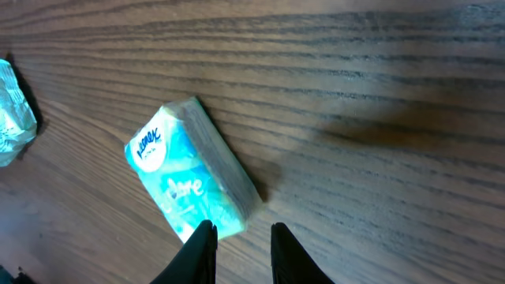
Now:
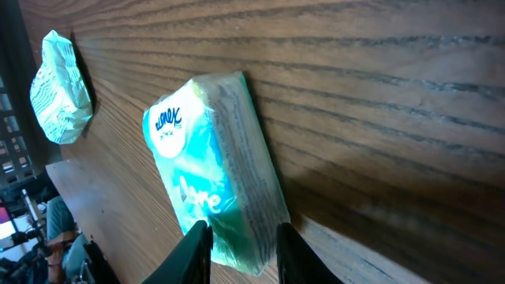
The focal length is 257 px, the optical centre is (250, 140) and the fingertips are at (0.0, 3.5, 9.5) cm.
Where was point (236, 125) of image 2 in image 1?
[200, 129]
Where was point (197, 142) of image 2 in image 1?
[176, 146]
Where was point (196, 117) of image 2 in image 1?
[171, 128]
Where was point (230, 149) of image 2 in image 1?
[200, 145]
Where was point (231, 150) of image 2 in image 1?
[201, 146]
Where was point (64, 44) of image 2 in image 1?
[1, 65]
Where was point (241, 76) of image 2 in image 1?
[195, 99]
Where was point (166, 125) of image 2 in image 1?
[149, 145]
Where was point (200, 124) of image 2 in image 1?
[176, 132]
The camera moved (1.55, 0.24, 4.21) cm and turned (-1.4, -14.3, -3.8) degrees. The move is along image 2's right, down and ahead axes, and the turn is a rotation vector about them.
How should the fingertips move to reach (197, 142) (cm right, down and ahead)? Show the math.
Match in image 1: (176, 146)
Lens distortion: small
With the camera's turn undone = (176, 146) rotated by (1.4, 14.3, 3.8) degrees = (242, 137)
Parallax in x = 242 - 197 = 45 px
Pixels from centre = 242 - 250 = -8 px
Depth = (focal length · move right - pixels from centre · move ahead) / parallax = (257 · 1.55 - (-8) · 4.21) / 45 = (398.35 - (-33.68)) / 45 = 432.03 / 45 = 9.6 cm
Right of the camera = (x - centre x) · depth / focal length = (197 - 250) · 9.6 / 257 = -2.0 cm
Down from the camera = (y - centre y) · depth / focal length = (142 - 140) · 9.6 / 257 = 0.1 cm
Offset = (right, down, depth) - fingertips = (-2.0, 0.1, 9.6) - (0.0, 3.5, 9.5) = (-2.0, -3.4, 0.1) cm
Would closing now pinch that exact spot? no
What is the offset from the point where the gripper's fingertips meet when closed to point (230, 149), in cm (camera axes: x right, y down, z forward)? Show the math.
Match in image 1: (200, 145)
Lens distortion: small
With the camera's turn undone = (200, 145) rotated by (1.4, 14.3, 3.8) degrees = (265, 138)
Parallax in x = 265 - 230 = 35 px
Pixels from centre = 265 - 250 = 15 px
Depth = (focal length · move right - pixels from centre · move ahead) / parallax = (257 · 1.55 - 15 · 4.21) / 35 = (398.35 - 63.15) / 35 = 335.2 / 35 = 9.6 cm
Right of the camera = (x - centre x) · depth / focal length = (230 - 250) · 9.6 / 257 = -0.7 cm
Down from the camera = (y - centre y) · depth / focal length = (149 - 140) · 9.6 / 257 = 0.3 cm
Offset = (right, down, depth) - fingertips = (-0.7, 0.3, 9.6) - (0.0, 3.5, 9.5) = (-0.7, -3.2, 0.1) cm
Would closing now pinch that exact spot? no
